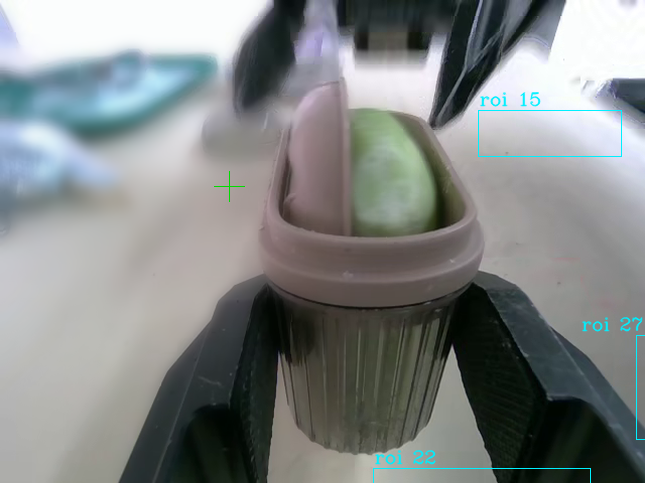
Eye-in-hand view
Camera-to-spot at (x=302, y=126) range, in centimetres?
8.0 cm.
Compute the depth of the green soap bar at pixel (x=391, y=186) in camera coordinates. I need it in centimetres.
7.4 cm.
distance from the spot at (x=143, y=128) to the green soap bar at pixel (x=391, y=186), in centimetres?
36.6 cm.
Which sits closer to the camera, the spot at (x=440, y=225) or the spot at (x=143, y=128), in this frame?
The spot at (x=440, y=225).
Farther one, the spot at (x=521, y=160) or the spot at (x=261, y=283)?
The spot at (x=521, y=160).
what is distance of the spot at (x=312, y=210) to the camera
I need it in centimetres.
7.3 cm.
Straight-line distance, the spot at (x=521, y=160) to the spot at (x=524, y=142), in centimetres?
3.2 cm.
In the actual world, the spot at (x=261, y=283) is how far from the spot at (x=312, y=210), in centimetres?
2.0 cm.
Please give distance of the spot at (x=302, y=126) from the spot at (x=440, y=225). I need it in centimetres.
3.4 cm.
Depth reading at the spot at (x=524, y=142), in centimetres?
31.7 cm.
